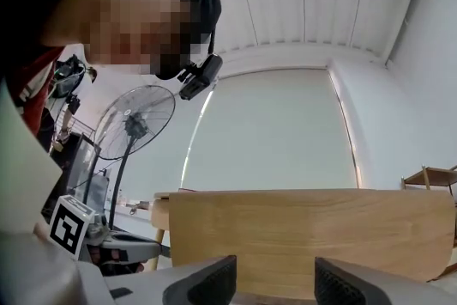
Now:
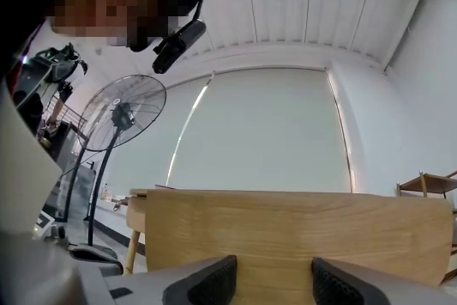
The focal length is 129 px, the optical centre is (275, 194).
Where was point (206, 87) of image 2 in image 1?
[212, 92]
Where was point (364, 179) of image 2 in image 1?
[369, 174]
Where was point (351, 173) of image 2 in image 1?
[356, 168]
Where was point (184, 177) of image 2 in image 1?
[198, 179]
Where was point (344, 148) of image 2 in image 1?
[349, 144]
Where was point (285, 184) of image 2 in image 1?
[293, 182]
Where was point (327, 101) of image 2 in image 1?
[329, 100]
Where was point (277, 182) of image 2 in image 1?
[286, 180]
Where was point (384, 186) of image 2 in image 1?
[389, 181]
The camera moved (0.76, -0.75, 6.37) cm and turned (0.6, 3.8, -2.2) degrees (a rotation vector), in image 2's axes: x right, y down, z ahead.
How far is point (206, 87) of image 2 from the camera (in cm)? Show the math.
In image 1: (212, 92)
Lens distortion: too large to triangulate
Depth ≈ 146.1 cm
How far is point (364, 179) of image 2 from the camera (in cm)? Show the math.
In image 1: (369, 174)
Lens distortion: too large to triangulate
Depth ≈ 89.0 cm
